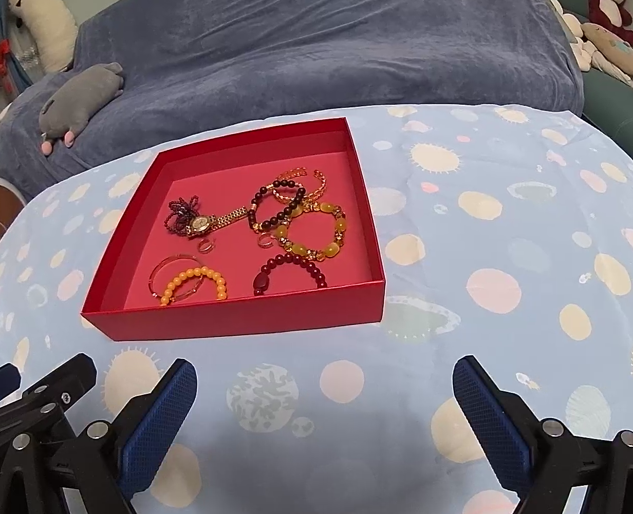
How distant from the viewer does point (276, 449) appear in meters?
0.176

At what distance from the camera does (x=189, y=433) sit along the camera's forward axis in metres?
0.187

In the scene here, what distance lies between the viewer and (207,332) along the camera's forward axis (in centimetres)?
22.9

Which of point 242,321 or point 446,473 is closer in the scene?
point 446,473

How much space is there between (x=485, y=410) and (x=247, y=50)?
1294 millimetres

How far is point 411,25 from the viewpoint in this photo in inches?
36.23

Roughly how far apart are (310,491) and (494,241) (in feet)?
0.835

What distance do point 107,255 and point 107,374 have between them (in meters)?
0.109

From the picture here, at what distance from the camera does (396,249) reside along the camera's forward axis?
0.891 ft

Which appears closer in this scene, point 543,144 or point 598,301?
point 598,301

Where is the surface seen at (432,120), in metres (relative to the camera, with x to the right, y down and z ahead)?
(0.171, -0.207, 0.425)

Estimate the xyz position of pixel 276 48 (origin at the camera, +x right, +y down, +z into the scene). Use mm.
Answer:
(-150, -761, 973)

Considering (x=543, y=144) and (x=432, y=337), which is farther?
(x=543, y=144)

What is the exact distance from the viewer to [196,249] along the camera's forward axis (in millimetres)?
304

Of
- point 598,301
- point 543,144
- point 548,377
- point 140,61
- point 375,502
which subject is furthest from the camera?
point 140,61

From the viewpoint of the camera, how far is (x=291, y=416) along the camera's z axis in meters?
0.190

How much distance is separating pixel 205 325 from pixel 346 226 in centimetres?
15.0

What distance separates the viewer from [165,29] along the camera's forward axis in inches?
40.04

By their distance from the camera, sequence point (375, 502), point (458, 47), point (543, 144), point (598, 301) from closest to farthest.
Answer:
1. point (375, 502)
2. point (598, 301)
3. point (543, 144)
4. point (458, 47)

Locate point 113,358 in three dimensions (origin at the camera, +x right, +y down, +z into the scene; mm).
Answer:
(-183, 88, 233)

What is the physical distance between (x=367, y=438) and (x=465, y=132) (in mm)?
408

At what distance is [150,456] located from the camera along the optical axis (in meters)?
0.061

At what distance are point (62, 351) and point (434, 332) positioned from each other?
13.93 inches
